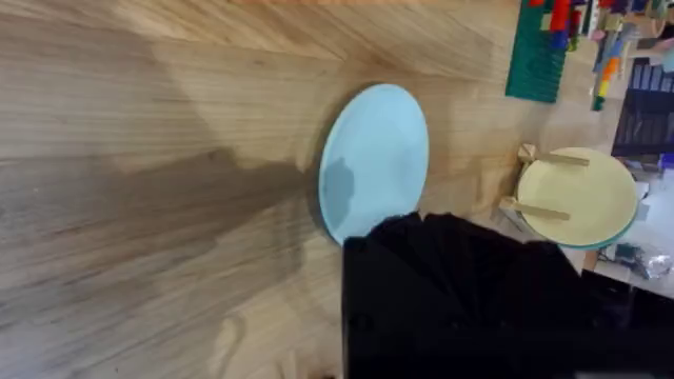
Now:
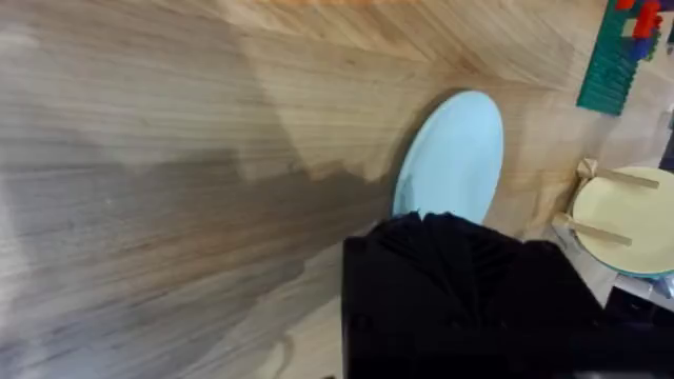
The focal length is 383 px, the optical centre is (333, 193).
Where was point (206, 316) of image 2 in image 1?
[143, 294]
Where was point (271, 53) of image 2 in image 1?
[179, 57]
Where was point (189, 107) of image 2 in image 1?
[105, 106]
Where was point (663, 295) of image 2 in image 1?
[641, 276]
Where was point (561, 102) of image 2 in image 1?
[488, 92]
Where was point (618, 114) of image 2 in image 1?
[553, 101]
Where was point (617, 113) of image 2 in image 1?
[552, 100]
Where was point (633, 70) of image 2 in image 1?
[561, 60]
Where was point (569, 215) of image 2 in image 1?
[514, 197]
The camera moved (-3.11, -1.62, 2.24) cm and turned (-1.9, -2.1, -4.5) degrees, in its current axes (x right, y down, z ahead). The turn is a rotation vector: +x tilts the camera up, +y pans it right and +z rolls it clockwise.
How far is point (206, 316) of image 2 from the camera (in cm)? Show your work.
Same point in image 1: (143, 294)
Lens distortion: small
With the camera's turn undone = (143, 294) rotated by (1.9, 2.1, 4.5) degrees = (155, 265)
Disparity in x = 155 - 206 = -51 px
Pixels from centre = 155 - 333 = -178 px
Depth = (focal length * move right - pixels from centre * move ahead) / disparity = (383 * (-3.11) - (-178) * 2.24) / (-51) = (-1191.13 - (-398.72)) / (-51) = -792.41 / (-51) = 15.5 cm
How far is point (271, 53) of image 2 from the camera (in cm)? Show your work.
Same point in image 1: (179, 57)
Lens distortion: small
With the camera's turn undone = (179, 57) rotated by (1.9, 2.1, 4.5) degrees = (205, 33)
Disparity in x = 205 - 271 = -66 px
Pixels from centre = 205 - 333 = -128 px
Depth = (focal length * move right - pixels from centre * move ahead) / disparity = (383 * (-3.11) - (-128) * 2.24) / (-66) = (-1191.13 - (-286.72)) / (-66) = -904.41 / (-66) = 13.7 cm
